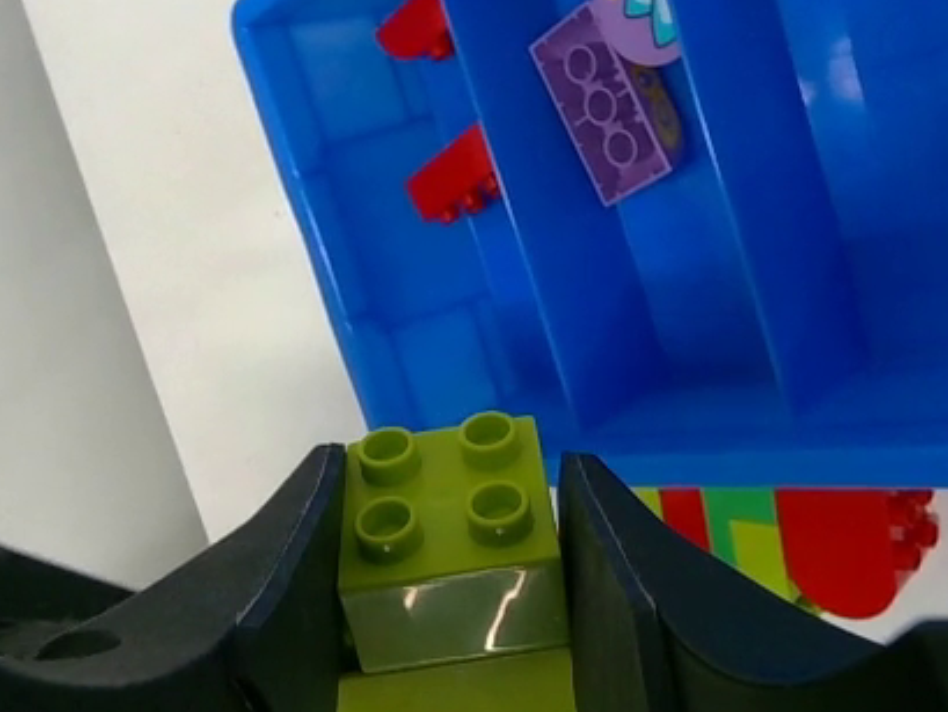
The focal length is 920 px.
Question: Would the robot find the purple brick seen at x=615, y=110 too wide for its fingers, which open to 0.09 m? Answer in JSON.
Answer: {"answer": false}

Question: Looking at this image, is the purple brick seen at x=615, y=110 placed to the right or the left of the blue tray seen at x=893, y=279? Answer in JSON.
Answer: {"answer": "left"}

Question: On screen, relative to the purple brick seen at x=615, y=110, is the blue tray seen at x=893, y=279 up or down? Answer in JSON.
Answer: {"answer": "down"}

